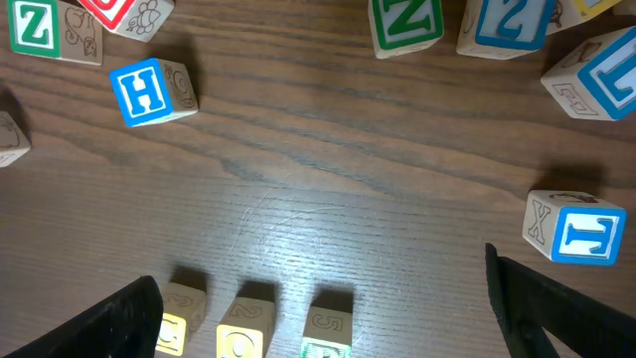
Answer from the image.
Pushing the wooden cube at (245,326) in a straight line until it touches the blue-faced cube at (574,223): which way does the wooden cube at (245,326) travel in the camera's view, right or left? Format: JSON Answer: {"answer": "right"}
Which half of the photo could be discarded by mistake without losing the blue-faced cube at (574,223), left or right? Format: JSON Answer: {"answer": "left"}
